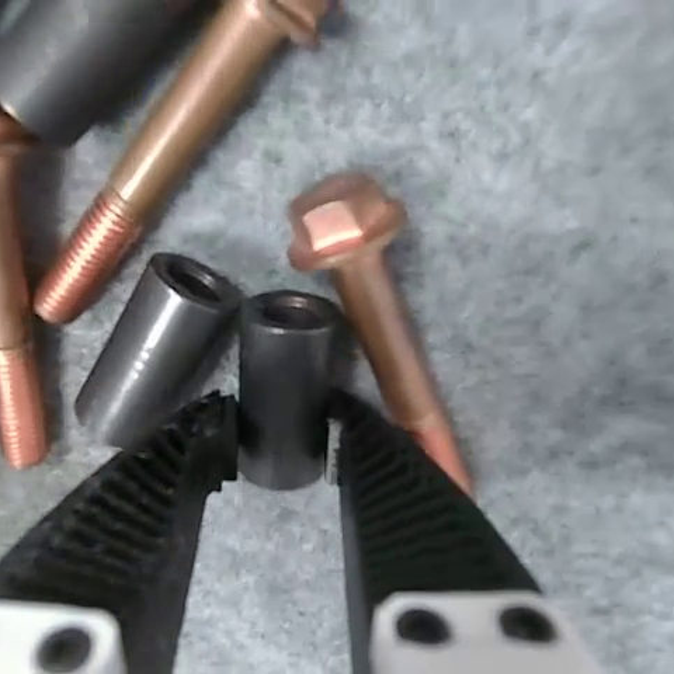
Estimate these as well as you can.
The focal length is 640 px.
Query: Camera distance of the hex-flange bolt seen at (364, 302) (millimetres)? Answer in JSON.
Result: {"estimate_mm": 110}
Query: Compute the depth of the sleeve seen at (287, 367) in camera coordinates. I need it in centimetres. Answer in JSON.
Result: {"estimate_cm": 11.1}
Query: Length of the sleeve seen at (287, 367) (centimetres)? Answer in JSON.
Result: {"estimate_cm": 3.7}
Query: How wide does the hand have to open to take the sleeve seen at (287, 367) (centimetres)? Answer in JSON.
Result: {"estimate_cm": 1.7}
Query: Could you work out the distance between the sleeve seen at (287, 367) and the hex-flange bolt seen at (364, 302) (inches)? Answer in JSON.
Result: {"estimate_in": 0.7}
